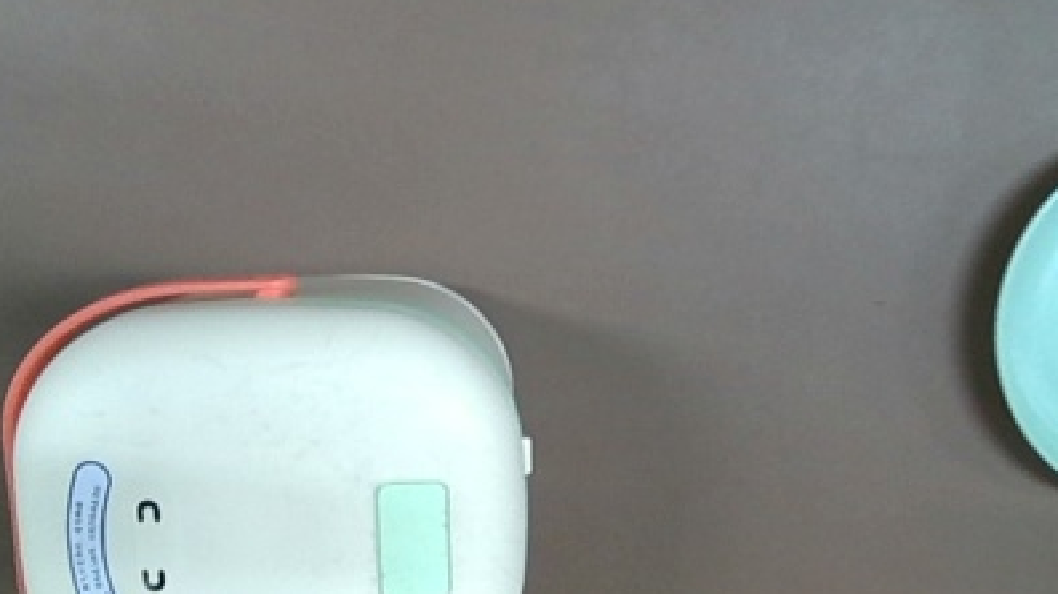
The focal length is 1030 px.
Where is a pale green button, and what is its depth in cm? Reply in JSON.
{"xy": [411, 507], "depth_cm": 36.6}
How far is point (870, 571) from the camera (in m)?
0.559
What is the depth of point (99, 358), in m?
0.365
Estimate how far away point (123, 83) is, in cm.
52.1
